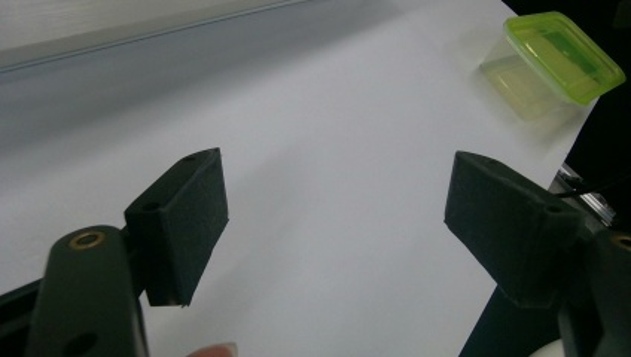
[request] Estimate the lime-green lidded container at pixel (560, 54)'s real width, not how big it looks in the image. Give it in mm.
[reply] 102 millimeters.
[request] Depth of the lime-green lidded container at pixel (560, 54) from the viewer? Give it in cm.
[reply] 31.7 centimeters.
